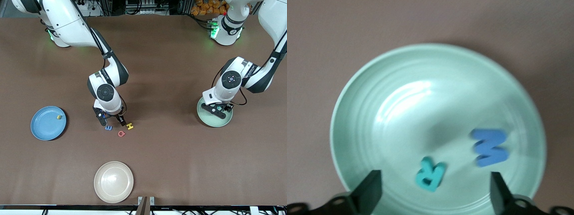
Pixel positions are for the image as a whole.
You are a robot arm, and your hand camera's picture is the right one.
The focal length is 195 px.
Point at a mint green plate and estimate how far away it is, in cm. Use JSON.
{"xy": [362, 97], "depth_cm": 18.7}
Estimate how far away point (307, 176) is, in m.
0.240
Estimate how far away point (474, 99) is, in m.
0.180
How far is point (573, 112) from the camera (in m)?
0.177
